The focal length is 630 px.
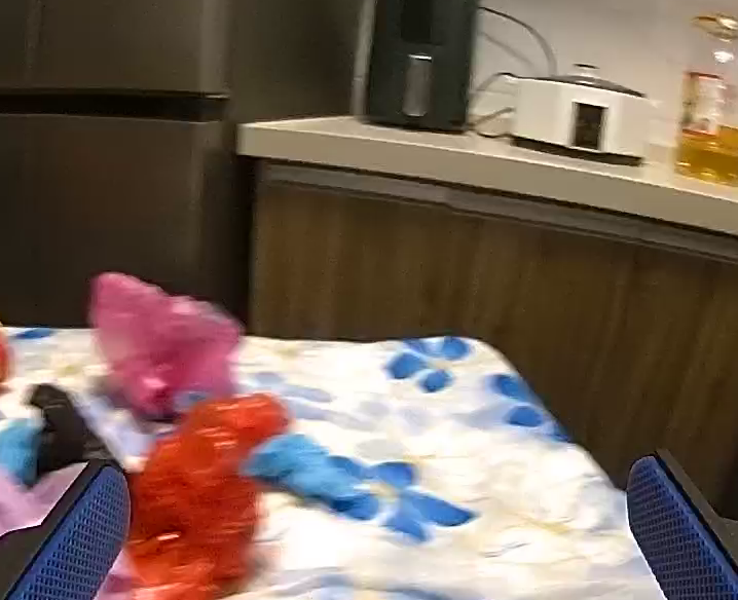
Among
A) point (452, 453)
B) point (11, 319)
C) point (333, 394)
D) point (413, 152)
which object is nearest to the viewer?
point (452, 453)

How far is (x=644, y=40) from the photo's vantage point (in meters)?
1.239

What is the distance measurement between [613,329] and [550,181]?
248mm

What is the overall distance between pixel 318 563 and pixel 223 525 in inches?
2.50

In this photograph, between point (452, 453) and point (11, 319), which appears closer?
point (452, 453)

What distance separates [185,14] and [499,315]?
0.656 m

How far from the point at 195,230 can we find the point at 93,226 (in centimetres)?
20.5

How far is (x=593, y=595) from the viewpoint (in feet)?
0.952

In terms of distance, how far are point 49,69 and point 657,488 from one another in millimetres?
1086

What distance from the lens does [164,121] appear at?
87.2cm

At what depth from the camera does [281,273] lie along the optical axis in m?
1.048

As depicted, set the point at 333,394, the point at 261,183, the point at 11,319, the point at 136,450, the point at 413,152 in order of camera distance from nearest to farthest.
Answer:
the point at 136,450 → the point at 333,394 → the point at 413,152 → the point at 261,183 → the point at 11,319

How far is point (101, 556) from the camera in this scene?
0.096 meters

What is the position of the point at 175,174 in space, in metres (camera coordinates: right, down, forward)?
(-0.291, -0.188, 0.896)

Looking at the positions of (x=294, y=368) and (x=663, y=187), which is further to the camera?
(x=663, y=187)

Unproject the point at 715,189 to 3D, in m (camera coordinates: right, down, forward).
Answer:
(0.576, -0.182, 0.917)

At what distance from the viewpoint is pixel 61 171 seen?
957 mm

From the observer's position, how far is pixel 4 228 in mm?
1039

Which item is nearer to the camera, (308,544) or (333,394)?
(308,544)

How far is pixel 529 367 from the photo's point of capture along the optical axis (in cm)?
96.6

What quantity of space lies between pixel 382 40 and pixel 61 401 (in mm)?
1076

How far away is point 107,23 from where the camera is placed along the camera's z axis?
2.796ft

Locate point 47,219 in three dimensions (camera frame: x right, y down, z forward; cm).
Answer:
(-56.5, -14.0, 99.5)
